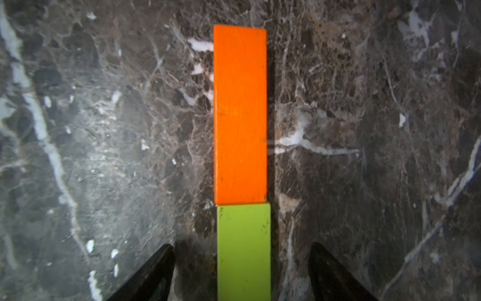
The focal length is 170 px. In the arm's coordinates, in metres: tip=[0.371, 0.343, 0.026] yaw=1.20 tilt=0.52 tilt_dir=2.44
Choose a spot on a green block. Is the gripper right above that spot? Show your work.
Green block: pixel (243, 249)
Where the gripper would land: (239, 250)
Error right in the image ~ 0.001 m
Error up in the image ~ 0.003 m
Image right, in the arm's axes = (cos(yaw), sin(yaw)) = (cos(1.20), sin(1.20)) = (0.362, 0.932)
Image up, in the arm's axes = (-sin(yaw), cos(yaw)) = (-0.932, 0.362)
Move = error right * image right + error up * image up = 0.001 * (0.362, 0.932) + 0.003 * (-0.932, 0.362) = (-0.002, 0.002) m
Target = tip + move = (0.371, 0.343) + (-0.002, 0.002) = (0.369, 0.345) m
Length of the move = sqrt((-0.002)**2 + 0.002**2) = 0.003 m
Lined up (within 0.02 m)? 0.003 < 0.02, so yes
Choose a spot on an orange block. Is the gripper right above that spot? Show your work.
Orange block: pixel (239, 114)
Where the gripper would land: (239, 250)
Error right in the image ~ -0.002 m
Error up in the image ~ 0.070 m
Image right, in the arm's axes = (cos(yaw), sin(yaw)) = (cos(1.20), sin(1.20)) = (0.362, 0.932)
Image up, in the arm's axes = (-sin(yaw), cos(yaw)) = (-0.932, 0.362)
Move = error right * image right + error up * image up = -0.002 * (0.362, 0.932) + 0.070 * (-0.932, 0.362) = (-0.066, 0.023) m
Target = tip + move = (0.371, 0.343) + (-0.066, 0.023) = (0.305, 0.366) m
Length of the move = sqrt((-0.066)**2 + 0.023**2) = 0.070 m
Lined up (within 0.02 m)? 0.070 >= 0.02, so no
